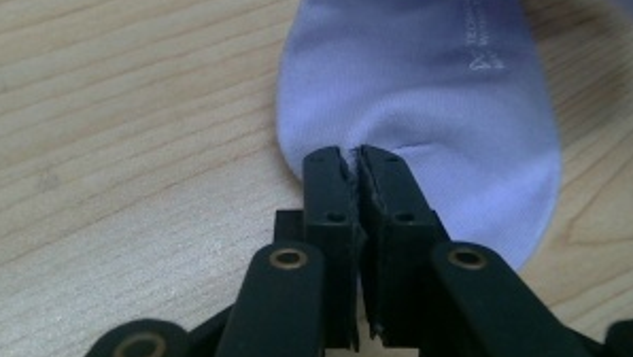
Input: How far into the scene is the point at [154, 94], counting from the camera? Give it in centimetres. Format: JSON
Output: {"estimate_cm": 12.5}
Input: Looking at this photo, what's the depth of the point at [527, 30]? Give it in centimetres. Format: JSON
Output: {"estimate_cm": 14.6}
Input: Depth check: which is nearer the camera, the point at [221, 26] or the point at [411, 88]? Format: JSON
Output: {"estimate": "point at [411, 88]"}
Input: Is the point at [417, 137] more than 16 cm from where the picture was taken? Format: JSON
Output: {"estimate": false}
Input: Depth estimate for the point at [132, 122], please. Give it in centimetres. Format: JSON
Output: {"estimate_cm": 12.2}
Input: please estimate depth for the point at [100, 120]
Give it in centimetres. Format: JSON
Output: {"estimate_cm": 12.1}
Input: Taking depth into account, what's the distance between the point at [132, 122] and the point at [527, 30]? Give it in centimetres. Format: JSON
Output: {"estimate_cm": 12.3}
